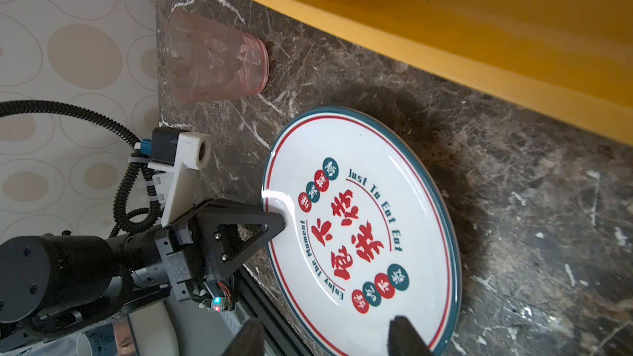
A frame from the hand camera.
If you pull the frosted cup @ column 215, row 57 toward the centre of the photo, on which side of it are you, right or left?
right
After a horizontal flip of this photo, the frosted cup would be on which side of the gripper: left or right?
right
